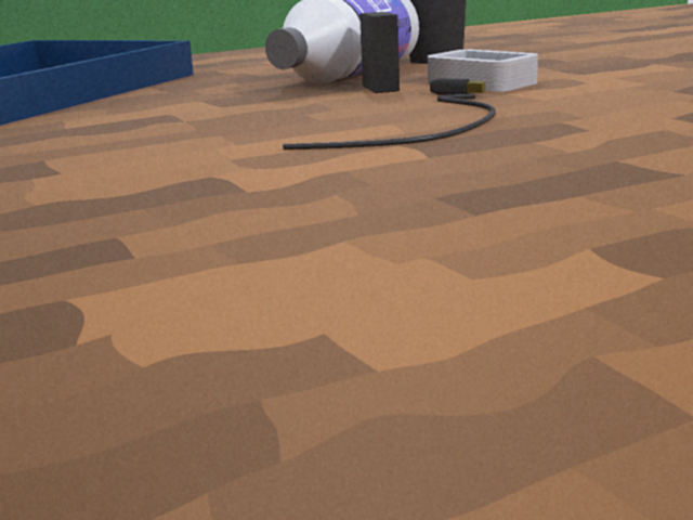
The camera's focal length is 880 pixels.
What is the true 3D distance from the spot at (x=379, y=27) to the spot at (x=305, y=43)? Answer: Roughly 59mm.
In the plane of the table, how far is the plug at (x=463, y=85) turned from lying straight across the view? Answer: Roughly 26°.
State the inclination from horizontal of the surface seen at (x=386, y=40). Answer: Roughly 90°.
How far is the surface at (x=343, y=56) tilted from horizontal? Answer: Roughly 72°.
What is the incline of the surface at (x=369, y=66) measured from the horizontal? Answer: Roughly 90°.
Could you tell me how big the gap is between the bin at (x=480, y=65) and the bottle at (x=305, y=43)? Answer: Roughly 53mm.
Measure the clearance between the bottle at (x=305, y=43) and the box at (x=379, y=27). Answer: Roughly 10mm.
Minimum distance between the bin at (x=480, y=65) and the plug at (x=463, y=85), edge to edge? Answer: Roughly 15mm.
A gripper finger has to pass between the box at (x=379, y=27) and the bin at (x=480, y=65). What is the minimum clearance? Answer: Roughly 30mm.
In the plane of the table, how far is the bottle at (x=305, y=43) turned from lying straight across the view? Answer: Roughly 60°.
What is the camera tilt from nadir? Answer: Roughly 70°.
